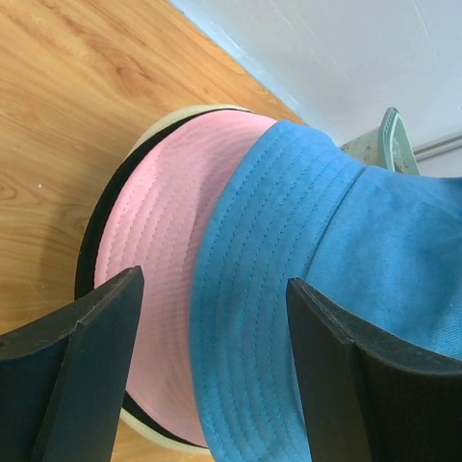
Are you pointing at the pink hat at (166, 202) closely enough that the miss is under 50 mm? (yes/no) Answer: yes
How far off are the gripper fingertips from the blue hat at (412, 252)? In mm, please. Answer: 86 mm
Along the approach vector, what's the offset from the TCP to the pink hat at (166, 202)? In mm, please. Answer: 56 mm
